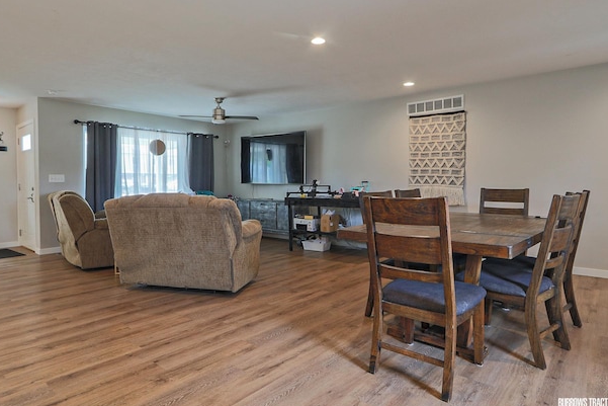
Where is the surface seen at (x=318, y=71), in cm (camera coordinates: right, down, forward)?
(16, -145, 414)

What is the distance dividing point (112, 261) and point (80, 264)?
13.4 inches

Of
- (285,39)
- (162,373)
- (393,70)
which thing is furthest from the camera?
(393,70)

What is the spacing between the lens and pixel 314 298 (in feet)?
11.1

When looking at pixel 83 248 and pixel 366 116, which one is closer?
pixel 83 248

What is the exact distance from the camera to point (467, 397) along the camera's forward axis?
182cm

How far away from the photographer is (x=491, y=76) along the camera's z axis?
4.32 metres

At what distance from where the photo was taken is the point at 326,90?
5022 mm

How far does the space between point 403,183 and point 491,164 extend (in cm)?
118

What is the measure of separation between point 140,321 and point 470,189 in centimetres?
403

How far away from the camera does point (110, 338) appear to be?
255 cm

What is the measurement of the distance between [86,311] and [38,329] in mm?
391

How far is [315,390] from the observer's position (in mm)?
1907

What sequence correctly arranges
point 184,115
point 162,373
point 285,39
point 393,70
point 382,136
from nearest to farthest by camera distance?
point 162,373
point 285,39
point 393,70
point 382,136
point 184,115

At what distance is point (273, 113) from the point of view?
266 inches

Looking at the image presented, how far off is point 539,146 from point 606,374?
9.82 feet

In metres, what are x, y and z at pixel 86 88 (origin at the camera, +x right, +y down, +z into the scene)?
(-2.80, -1.47, 4.89)

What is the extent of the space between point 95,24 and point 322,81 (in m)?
2.47

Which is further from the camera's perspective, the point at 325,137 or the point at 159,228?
the point at 325,137

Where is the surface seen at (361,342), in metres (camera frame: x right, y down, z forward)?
(0.37, 0.90, 2.44)

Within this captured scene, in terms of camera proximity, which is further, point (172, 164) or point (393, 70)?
point (172, 164)

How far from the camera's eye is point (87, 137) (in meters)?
5.92

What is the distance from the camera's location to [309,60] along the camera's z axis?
3.76 m
